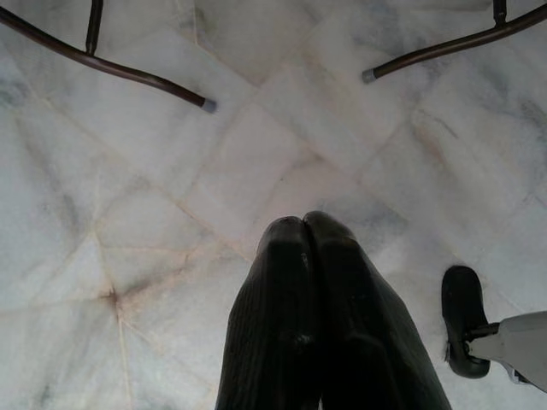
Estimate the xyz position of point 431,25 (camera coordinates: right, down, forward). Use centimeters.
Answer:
(33.3, -39.1, 75.3)

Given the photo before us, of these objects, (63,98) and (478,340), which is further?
(63,98)

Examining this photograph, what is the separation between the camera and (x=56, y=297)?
68.2cm

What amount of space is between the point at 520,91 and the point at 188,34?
28.23 inches

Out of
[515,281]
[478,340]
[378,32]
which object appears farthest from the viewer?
[378,32]

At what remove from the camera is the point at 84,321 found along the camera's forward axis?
2.207 feet

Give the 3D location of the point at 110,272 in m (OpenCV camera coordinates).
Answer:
(-0.325, 0.131, 0.684)

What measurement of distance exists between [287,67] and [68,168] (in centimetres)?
50.2

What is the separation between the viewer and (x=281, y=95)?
73.1 cm

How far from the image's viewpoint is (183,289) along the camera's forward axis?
0.675 m

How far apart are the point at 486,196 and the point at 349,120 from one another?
30.8 centimetres

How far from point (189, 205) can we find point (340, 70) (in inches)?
16.59

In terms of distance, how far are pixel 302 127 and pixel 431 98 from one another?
272 mm

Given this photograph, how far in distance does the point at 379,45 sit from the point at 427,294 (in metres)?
0.520

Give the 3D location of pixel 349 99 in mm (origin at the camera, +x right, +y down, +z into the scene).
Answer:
(151, -220, 725)

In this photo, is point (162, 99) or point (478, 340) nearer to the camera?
point (478, 340)

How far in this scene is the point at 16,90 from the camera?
765 millimetres

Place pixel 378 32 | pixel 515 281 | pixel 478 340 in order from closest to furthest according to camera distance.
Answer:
pixel 478 340, pixel 515 281, pixel 378 32

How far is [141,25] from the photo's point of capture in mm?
792

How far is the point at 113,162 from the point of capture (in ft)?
2.362

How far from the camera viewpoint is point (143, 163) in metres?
0.717

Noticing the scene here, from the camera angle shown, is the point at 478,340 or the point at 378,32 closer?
the point at 478,340

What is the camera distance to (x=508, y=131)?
709 millimetres
